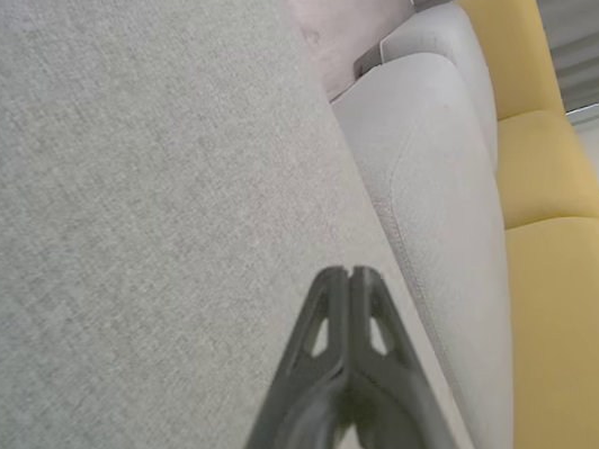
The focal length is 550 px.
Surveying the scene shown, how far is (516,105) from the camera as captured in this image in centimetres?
262.1

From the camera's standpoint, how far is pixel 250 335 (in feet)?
0.711

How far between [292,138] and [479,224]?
2.355ft

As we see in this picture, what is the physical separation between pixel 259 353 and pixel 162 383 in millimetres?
52

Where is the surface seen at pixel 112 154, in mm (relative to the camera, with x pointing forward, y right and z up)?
(182, -60, 22)

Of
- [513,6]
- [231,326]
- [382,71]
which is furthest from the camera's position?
[513,6]

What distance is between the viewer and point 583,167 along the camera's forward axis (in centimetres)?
191.3

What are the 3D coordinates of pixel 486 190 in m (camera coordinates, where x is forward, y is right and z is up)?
(1.180, 0.412, 0.075)

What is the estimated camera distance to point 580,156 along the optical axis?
200.6 cm

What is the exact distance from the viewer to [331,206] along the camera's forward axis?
330 millimetres

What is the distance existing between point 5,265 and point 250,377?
0.327 ft

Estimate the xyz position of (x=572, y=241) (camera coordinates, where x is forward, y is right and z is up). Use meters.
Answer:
(1.466, 0.758, -0.046)

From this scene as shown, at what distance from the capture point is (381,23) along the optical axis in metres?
2.376

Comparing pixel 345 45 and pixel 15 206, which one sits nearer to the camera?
pixel 15 206

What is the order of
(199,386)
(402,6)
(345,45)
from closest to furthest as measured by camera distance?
(199,386), (345,45), (402,6)

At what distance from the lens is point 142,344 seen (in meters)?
0.171

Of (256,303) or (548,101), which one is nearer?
(256,303)

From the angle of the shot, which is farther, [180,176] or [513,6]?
[513,6]

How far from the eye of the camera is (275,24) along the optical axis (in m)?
0.347

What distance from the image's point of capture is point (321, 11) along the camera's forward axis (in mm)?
1674

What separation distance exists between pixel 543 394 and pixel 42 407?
103.8 cm

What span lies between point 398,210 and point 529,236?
43.26 inches

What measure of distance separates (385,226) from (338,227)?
305 millimetres
